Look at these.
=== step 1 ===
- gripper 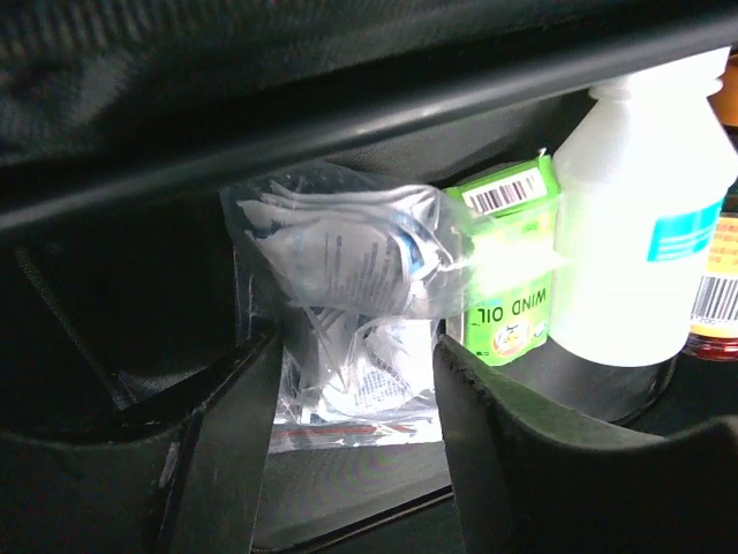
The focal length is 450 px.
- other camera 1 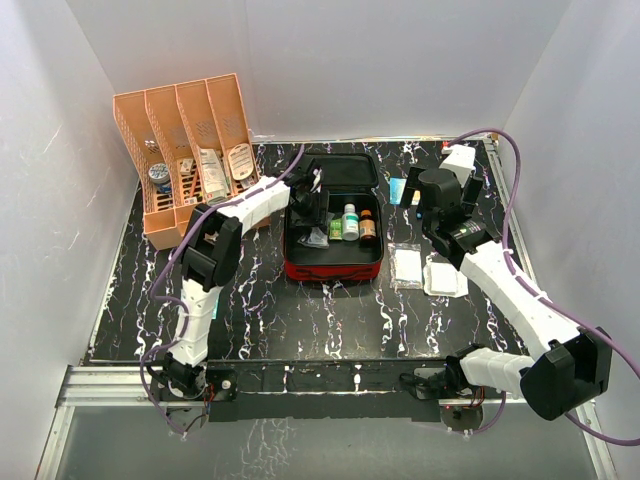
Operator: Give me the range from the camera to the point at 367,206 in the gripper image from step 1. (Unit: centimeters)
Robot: The depth is 10.6 cm.
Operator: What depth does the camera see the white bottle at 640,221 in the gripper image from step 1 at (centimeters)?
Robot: Depth: 11.6 cm.
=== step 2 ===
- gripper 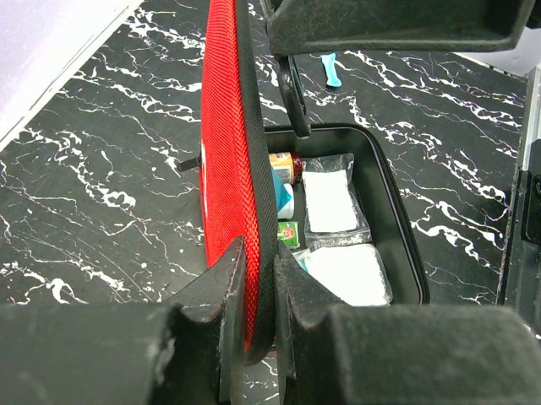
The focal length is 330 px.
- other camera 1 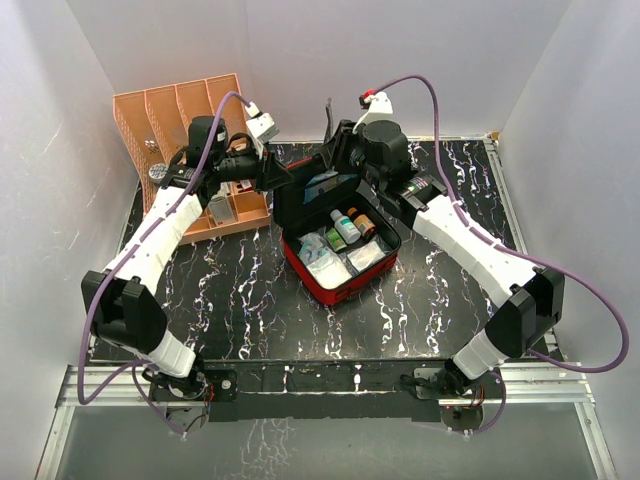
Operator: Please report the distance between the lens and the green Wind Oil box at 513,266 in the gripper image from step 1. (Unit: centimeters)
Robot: I'd say 13.0 cm.
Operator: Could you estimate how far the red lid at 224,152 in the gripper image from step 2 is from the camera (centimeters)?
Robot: Looks like 14.4 cm.
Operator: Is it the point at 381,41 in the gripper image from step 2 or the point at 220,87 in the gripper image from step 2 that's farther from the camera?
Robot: Farther: the point at 220,87 in the gripper image from step 2
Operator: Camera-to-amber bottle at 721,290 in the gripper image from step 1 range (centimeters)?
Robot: 14.7 cm, roughly.
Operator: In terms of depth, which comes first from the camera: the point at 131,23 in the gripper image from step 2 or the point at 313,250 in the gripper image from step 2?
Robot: The point at 313,250 in the gripper image from step 2 sits closer.
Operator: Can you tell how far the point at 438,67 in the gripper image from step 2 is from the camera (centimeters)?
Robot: About 60.8 cm.
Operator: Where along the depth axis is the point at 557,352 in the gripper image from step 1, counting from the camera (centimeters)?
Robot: It's 19.9 cm away.
